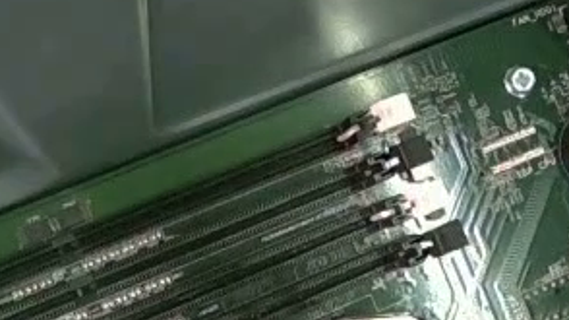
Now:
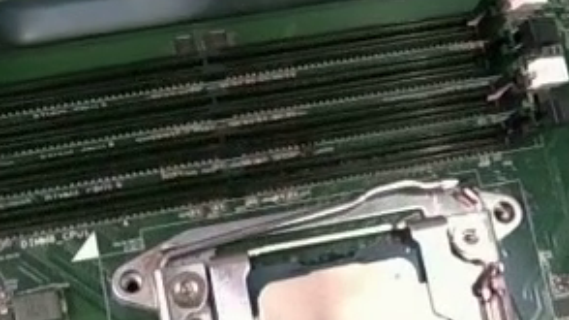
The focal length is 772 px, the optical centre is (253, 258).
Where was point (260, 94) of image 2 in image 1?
[128, 268]
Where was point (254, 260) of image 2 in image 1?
out of view
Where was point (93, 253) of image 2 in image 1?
out of view
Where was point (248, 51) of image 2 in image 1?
[106, 222]
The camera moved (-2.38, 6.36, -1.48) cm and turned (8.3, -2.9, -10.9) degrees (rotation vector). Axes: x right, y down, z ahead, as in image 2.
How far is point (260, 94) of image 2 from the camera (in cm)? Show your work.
In image 1: (128, 268)
Lens distortion: small
Without the rotation = (128, 268) rotated by (-8.3, 2.9, 10.9) degrees = (156, 359)
Parallax in y = 359 - 94 = 265 px
Pixels from centre = 359 - 258 = 101 px
Depth = (focal length * move down - pixels from centre * move ahead) / parallax = (772 * 6.36 - 101 * (-1.48)) / 265 = (4909.92 - (-149.48)) / 265 = 5059.4 / 265 = 19.1 cm
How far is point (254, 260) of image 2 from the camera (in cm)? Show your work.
In image 1: out of view, so can't triangulate
Depth by eye ≈ 18.2 cm
